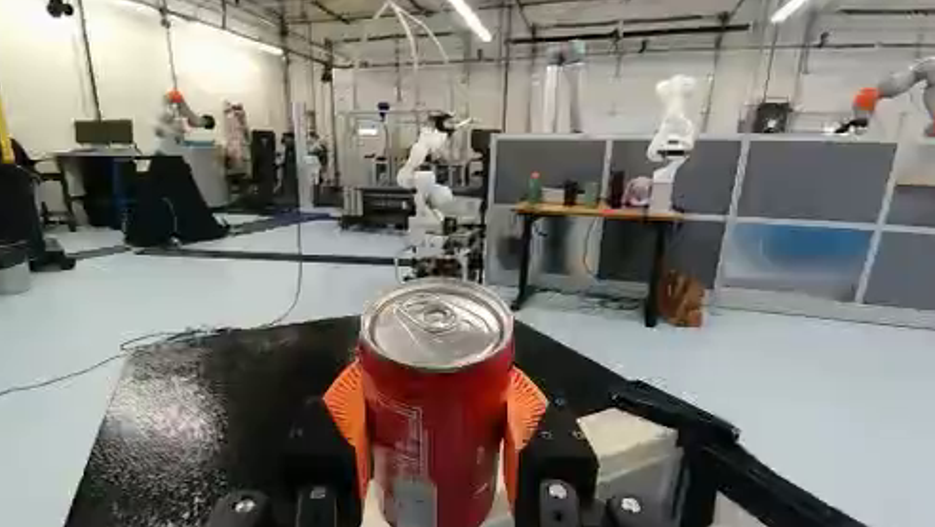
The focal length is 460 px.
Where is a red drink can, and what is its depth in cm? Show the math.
Pixel: (436, 467)
Endpoints: (367, 409), (504, 409)
Apparent size = 504 - 367 = 137 px
True size: about 5.0 cm
Distance = focal length * true size / apparent size = 460 * 5.0 / 137 = 16.8 cm
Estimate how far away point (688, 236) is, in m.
3.32
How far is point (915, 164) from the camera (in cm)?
278.5
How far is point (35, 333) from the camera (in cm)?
264.2
